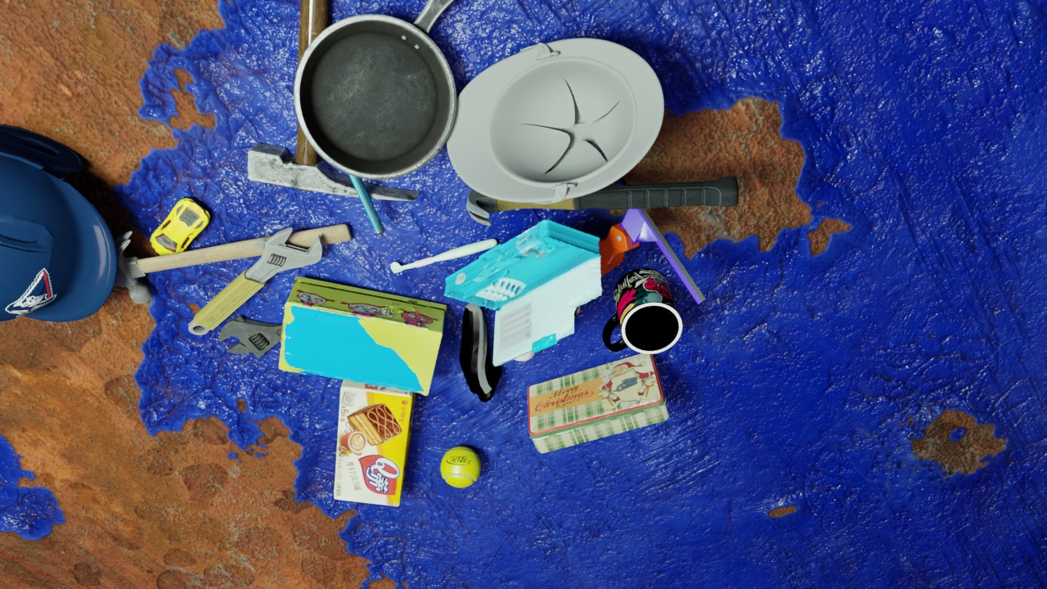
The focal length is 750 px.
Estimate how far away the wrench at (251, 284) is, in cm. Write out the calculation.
Edges: (188, 324), (322, 238)
True size across the line of sight ≈ 22.4 cm
Size in pixels = √((322 - 188)² + (324 - 238)²) = 159 px
Depth = focal length · true size / size in pixels = 750 · 22.4 / 159 = 105.7 cm
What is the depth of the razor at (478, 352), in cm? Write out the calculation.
Edges: (464, 309), (491, 397)
True size across the line of sight ≈ 13.7 cm
Size in pixels = √((491 - 464)² + (397 - 309)²) = 92 px
Depth = focal length · true size / size in pixels = 750 · 13.7 / 92 = 111.7 cm
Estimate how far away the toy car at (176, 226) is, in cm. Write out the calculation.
Edges: (199, 204), (158, 254)
True size across the line of sight ≈ 8.9 cm
Size in pixels = √((199 - 158)² + (254 - 204)²) = 65 px
Depth = focal length · true size / size in pixels = 750 · 8.9 / 65 = 102.7 cm
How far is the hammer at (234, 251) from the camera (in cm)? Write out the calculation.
Edges: (117, 244), (352, 237)
True size across the line of sight ≈ 32.1 cm
Size in pixels = √((352 - 117)² + (244 - 237)²) = 235 px
Depth = focal length · true size / size in pixels = 750 · 32.1 / 235 = 102.4 cm
